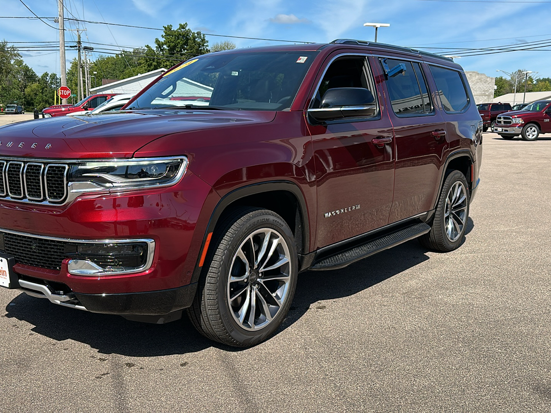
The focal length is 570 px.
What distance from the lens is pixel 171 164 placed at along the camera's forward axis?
9.77ft

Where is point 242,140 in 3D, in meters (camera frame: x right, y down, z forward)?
(-0.20, -0.39, 3.37)

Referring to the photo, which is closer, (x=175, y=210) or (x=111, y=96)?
(x=175, y=210)

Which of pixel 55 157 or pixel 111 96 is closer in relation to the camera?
pixel 55 157

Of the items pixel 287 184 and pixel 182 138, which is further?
pixel 287 184

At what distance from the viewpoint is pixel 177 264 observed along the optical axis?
3049 mm

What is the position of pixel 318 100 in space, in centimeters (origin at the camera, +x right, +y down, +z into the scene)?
(31, -77, 416)

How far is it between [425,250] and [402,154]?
1746 millimetres

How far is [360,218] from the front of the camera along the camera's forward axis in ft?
14.5

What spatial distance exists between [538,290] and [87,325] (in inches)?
144

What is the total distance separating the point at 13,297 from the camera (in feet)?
14.6

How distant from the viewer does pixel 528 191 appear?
413 inches

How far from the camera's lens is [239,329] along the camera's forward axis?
11.4 feet

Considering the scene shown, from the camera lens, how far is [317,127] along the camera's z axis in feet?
12.8

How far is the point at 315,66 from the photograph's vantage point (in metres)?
4.21

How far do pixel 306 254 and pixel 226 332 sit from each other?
2.93 ft

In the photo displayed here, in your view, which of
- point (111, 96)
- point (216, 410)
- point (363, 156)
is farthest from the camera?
point (111, 96)

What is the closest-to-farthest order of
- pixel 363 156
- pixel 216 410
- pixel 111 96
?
1. pixel 216 410
2. pixel 363 156
3. pixel 111 96

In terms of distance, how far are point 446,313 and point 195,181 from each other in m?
2.33

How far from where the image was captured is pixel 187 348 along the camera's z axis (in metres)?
3.59

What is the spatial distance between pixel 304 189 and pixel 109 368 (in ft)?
5.36

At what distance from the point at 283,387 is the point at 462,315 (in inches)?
69.8

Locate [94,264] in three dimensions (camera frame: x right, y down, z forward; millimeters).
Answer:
(-954, 304, 2960)
